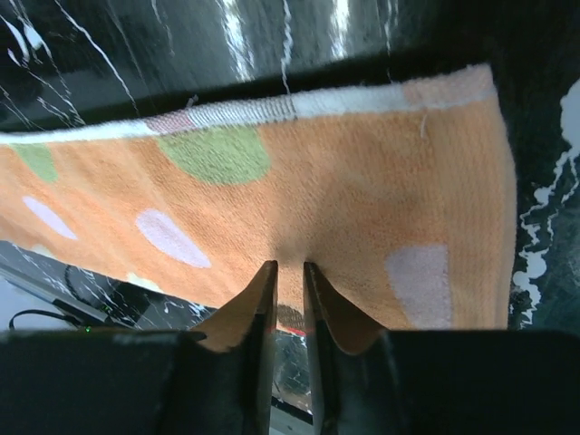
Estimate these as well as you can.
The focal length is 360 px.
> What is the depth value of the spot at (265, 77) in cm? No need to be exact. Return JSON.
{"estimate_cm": 10}
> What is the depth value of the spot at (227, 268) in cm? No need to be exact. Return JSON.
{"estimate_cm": 18}
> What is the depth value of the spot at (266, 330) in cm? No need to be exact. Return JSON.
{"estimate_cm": 9}
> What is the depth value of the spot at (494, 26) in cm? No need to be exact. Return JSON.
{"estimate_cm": 7}
